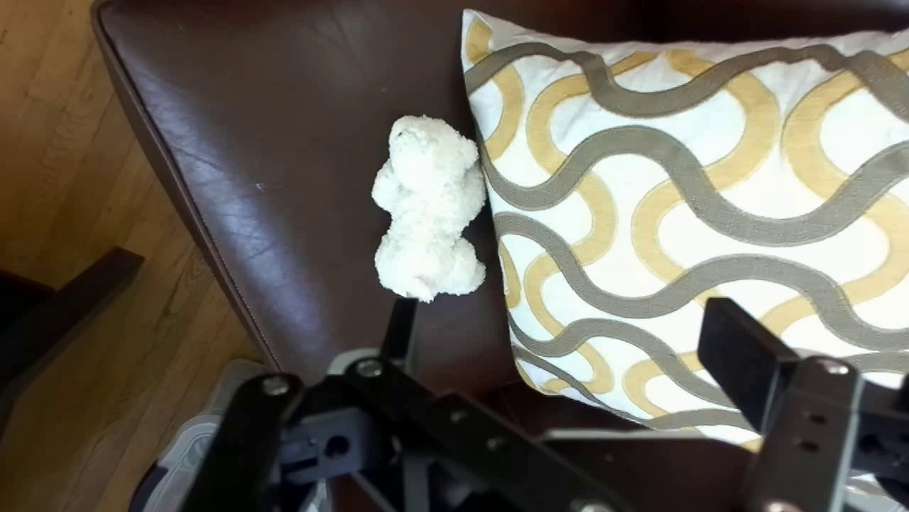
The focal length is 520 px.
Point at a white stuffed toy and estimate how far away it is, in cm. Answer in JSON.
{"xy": [429, 209], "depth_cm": 46.7}
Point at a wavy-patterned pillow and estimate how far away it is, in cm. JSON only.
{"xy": [675, 220], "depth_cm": 39.0}
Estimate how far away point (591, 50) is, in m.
0.45
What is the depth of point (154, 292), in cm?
97.2
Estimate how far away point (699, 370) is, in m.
0.44
